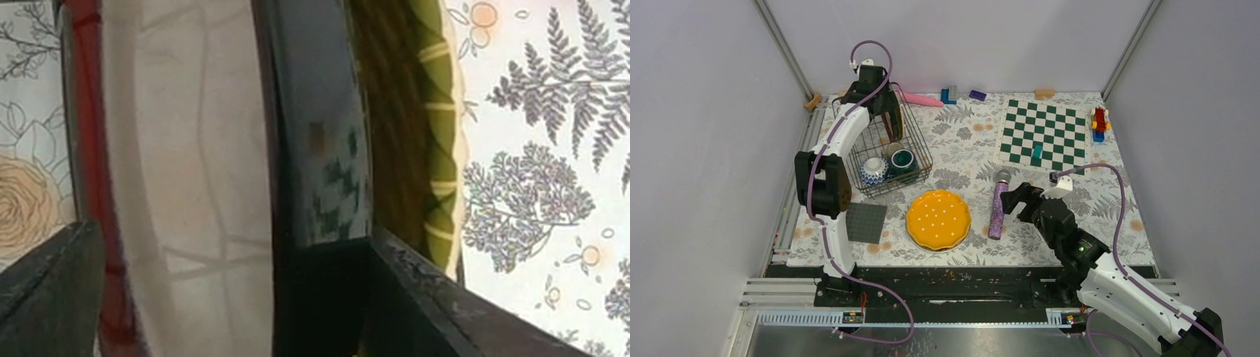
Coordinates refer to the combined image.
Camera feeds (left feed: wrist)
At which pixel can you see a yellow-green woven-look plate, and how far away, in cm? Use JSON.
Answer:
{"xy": [384, 25], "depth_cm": 14.6}

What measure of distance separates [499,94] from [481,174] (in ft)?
0.12

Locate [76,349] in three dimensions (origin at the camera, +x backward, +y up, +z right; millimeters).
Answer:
(-125, -28, -39)

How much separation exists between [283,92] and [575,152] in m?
0.29

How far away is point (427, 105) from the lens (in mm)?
140

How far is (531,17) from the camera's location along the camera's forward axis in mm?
358

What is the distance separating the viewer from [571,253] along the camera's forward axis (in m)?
0.37

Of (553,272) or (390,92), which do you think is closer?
(390,92)

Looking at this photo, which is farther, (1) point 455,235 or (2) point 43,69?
(2) point 43,69

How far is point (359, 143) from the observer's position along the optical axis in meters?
0.12

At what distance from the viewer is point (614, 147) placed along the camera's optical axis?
14.77 inches

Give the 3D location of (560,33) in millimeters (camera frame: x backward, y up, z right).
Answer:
(-363, 66, 111)

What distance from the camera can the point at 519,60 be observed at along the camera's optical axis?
1.169ft

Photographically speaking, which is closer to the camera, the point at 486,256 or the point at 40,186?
the point at 40,186

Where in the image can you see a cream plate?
(186, 152)

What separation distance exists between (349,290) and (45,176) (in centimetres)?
19.8

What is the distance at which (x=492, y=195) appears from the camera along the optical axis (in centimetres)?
35.4

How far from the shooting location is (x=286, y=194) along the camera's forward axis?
109 millimetres

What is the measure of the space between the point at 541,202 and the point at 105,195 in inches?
7.81
